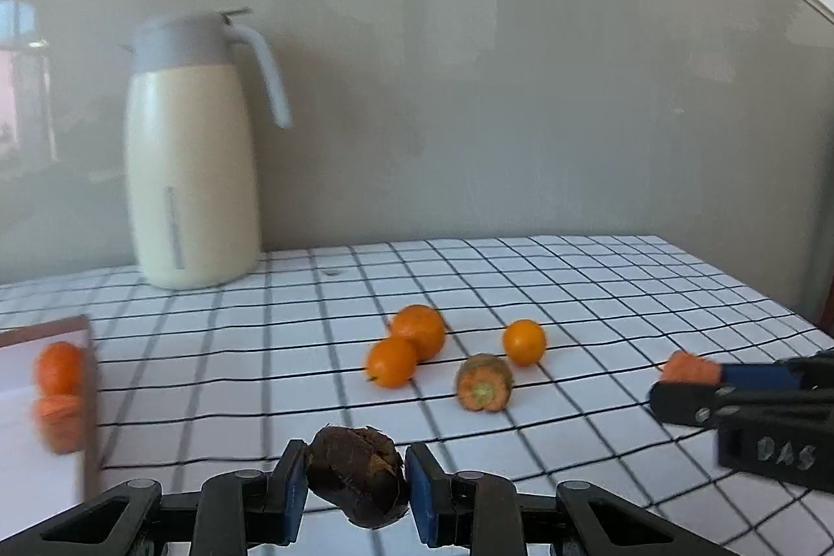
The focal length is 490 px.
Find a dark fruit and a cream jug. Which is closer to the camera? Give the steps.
Dark fruit: at (357, 475), depth ≈ 13.4 cm
Cream jug: at (190, 174), depth ≈ 41.2 cm
Comparison: 13.4 < 41.2
Closer: dark fruit
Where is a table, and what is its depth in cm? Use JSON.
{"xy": [587, 291], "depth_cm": 44.9}
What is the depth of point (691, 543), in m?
0.063
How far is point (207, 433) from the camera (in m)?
0.272
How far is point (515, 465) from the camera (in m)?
0.244
